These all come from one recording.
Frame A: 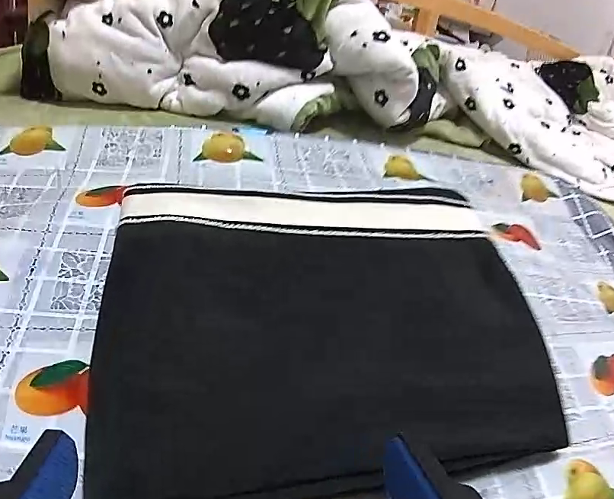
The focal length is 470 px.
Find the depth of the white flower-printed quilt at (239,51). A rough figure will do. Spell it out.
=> Six hundred twenty-eight millimetres
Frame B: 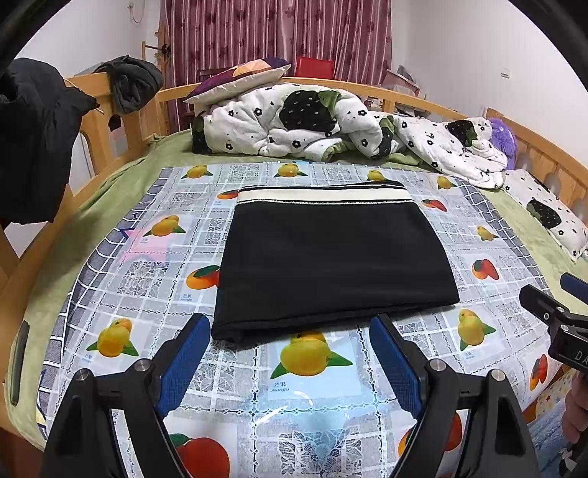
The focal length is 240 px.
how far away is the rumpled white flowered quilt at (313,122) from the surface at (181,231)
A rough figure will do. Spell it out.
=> Four hundred eighty millimetres
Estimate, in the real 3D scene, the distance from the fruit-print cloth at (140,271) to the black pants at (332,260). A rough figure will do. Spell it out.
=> Two hundred ninety-one millimetres
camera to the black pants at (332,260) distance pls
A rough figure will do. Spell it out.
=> Three hundred seven millimetres
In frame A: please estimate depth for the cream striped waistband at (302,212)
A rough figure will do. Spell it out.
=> Three hundred eighty-eight millimetres
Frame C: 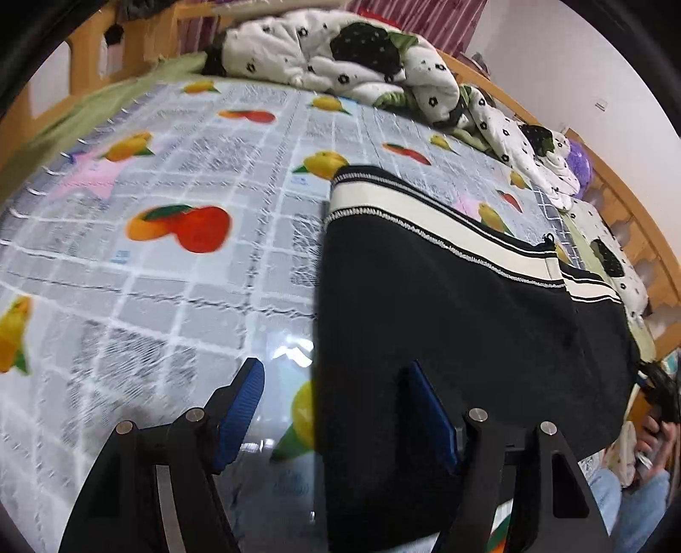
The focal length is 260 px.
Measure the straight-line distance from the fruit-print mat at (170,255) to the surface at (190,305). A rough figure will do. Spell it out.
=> Forty-two millimetres
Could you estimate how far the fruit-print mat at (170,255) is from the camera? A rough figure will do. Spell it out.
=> One hundred forty-three millimetres
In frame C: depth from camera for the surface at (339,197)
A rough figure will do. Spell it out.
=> One hundred seventy-eight millimetres
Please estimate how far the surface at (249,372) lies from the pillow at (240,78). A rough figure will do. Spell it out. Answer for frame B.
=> Seven hundred seventy-one millimetres
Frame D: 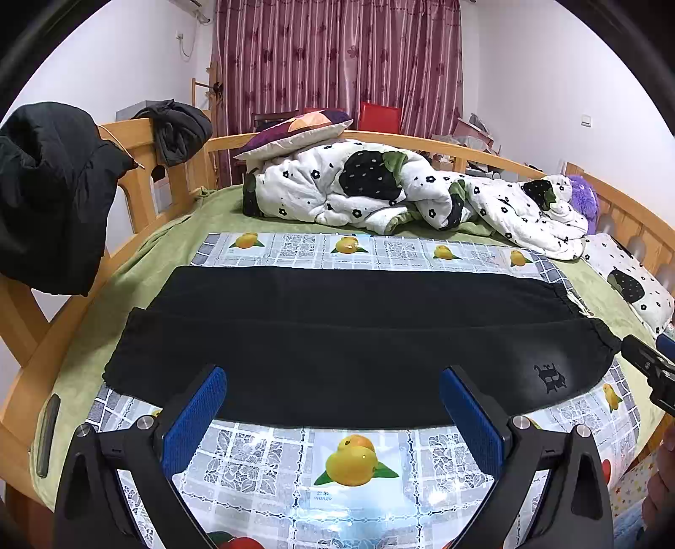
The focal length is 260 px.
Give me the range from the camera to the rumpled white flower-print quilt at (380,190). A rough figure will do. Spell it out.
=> Six hundred thirty-five millimetres
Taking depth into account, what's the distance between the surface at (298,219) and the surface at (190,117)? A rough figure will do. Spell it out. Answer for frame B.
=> One thousand six hundred ninety-four millimetres
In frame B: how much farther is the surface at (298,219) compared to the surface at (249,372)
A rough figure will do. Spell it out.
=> One hundred fifty-six millimetres
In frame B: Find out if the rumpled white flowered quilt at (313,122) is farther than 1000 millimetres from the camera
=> No
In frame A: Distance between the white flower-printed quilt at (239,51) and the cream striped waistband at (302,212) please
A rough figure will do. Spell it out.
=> Three hundred sixty millimetres
